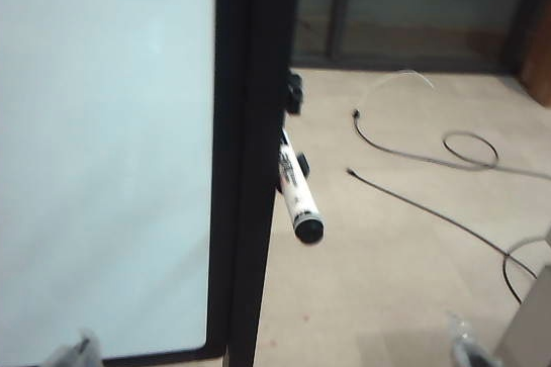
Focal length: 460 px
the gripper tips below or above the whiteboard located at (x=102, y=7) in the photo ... Below.
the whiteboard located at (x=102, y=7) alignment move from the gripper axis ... 8.8 centimeters left and 3.5 centimeters up.
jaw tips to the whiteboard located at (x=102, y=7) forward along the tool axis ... 14.5 centimeters.
